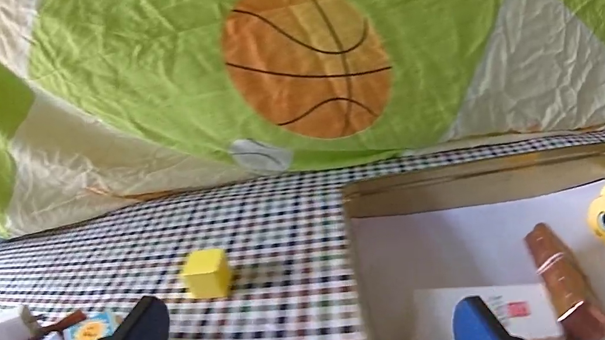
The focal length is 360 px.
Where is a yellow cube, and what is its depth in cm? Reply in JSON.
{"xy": [208, 275], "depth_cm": 24.0}
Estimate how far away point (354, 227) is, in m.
0.27
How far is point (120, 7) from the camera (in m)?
0.27
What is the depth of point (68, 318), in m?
0.22
